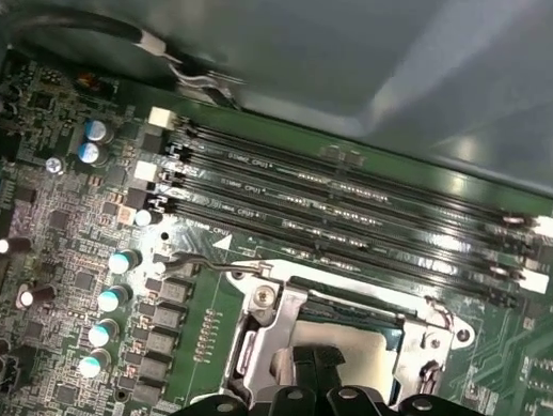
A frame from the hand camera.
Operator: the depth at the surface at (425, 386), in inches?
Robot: Approximately 6.5 in.
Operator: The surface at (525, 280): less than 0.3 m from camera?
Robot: Yes.
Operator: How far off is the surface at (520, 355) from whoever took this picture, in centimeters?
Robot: Approximately 17.0 cm.
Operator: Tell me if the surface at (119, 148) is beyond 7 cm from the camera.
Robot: Yes.
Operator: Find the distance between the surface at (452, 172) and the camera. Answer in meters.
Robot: Approximately 0.168 m.
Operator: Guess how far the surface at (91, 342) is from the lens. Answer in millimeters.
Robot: Approximately 171 mm.
